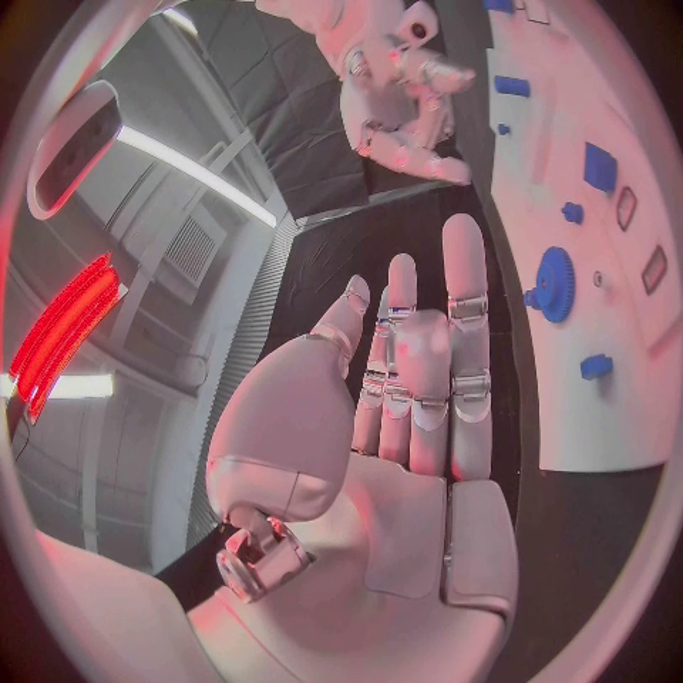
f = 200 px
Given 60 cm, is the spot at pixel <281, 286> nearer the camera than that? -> No
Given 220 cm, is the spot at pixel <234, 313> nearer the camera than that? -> Yes
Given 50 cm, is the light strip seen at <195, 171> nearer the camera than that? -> No
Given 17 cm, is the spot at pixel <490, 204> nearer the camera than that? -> No
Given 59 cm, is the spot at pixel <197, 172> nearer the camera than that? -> No
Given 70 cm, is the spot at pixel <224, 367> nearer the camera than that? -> No
